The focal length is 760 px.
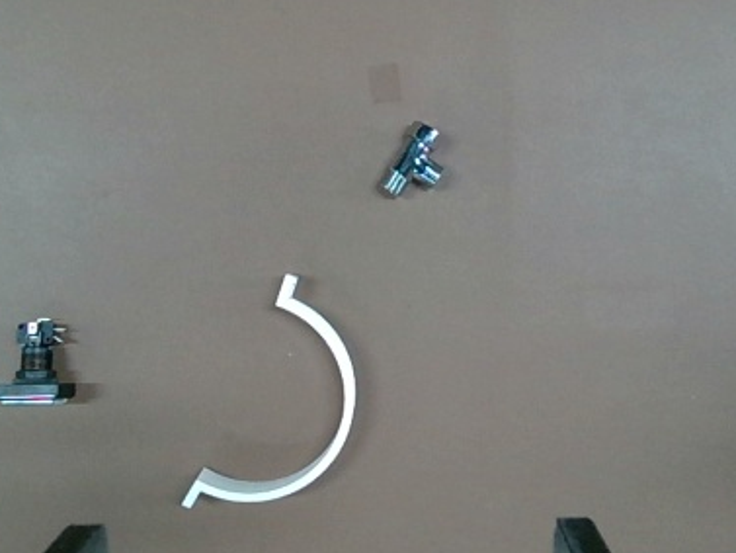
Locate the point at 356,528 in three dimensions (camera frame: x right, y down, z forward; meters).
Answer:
(-0.009, 0.197, 0.600)

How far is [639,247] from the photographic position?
58.6cm

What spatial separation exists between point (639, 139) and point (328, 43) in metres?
0.253

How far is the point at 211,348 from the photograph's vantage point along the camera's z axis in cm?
59.6

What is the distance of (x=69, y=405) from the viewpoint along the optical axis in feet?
1.970

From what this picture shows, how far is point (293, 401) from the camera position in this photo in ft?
1.957

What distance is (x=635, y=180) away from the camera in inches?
22.96

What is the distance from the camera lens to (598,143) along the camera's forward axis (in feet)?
1.911

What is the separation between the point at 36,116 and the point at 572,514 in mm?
524

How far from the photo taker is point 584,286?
1.929 ft

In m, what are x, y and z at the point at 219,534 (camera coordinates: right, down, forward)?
(-0.117, 0.202, 0.602)

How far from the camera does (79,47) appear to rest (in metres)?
0.588

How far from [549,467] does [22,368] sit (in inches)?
16.34

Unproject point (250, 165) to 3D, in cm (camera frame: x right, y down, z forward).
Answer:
(-9.1, -8.7, 58.9)

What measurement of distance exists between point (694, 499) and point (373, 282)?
0.304 metres

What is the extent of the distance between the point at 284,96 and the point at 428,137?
117 millimetres

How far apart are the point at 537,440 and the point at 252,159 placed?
31.3cm

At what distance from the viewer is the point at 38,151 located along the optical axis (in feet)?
1.943
